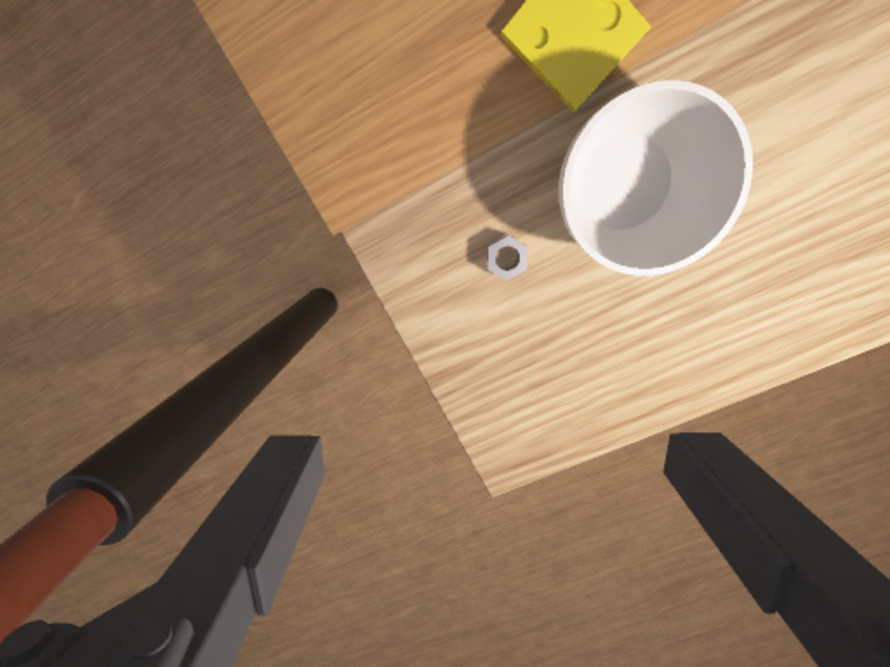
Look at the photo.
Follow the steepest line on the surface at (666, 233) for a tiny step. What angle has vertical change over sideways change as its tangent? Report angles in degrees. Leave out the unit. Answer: 62
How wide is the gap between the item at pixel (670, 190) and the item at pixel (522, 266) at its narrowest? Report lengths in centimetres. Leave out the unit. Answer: 3.7
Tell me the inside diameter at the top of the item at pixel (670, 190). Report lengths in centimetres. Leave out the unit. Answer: 11.5
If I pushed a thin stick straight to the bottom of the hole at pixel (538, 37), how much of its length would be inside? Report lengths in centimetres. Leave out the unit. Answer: 0.4
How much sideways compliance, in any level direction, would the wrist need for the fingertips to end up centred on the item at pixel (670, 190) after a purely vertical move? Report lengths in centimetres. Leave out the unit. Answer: 13.5
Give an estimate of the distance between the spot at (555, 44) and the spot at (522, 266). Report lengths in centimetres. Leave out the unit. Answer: 16.1
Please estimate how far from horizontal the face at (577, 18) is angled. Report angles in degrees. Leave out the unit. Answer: 0
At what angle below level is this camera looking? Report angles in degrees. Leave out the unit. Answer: 71
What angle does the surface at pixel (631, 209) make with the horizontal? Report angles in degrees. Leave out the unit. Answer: 0
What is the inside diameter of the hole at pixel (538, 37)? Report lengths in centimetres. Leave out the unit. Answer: 1.4
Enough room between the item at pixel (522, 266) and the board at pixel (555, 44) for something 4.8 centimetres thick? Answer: yes
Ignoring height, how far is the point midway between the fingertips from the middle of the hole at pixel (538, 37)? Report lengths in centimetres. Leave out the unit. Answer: 16.2
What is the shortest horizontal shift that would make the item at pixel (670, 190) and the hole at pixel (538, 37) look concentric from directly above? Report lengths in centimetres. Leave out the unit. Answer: 12.5
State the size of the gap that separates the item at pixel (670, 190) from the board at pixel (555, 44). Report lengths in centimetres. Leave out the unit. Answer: 1.9
